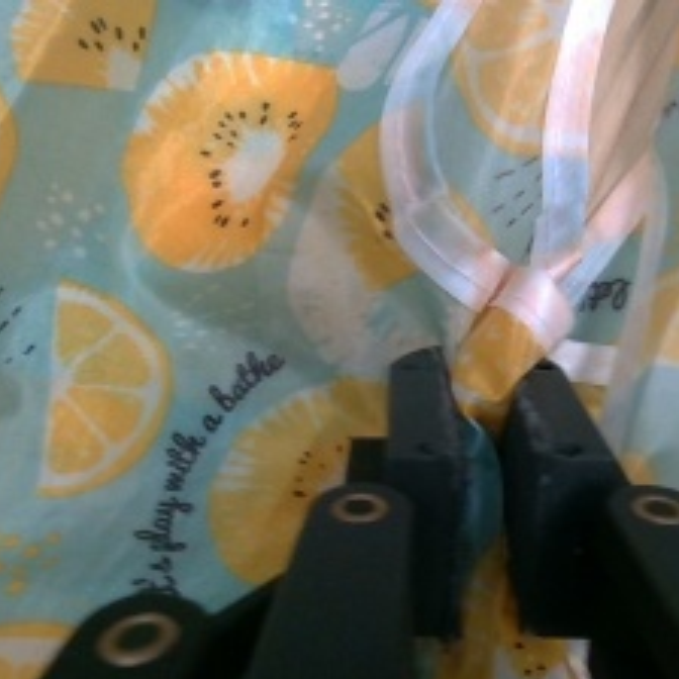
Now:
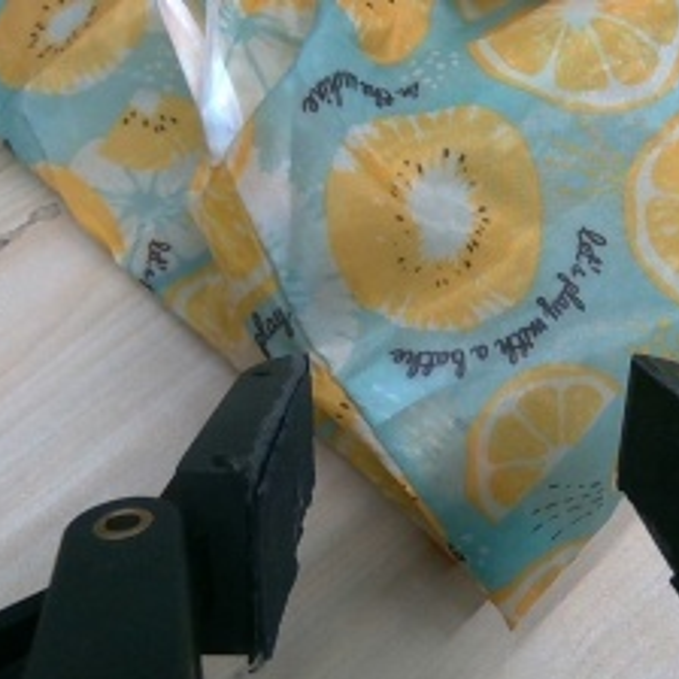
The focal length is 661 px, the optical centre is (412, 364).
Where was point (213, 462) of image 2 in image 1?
on the gripper
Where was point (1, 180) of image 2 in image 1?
out of view
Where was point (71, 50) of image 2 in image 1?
out of view
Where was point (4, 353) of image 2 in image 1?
out of view
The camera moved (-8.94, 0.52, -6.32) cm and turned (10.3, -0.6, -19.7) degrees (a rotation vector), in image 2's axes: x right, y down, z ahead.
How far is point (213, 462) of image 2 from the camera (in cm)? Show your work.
In image 1: it moves with the camera, so can't triangulate
Estimated depth ≈ 7.3 cm
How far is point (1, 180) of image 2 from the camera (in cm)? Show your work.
In image 1: out of view, so can't triangulate
Estimated depth ≈ 18.1 cm
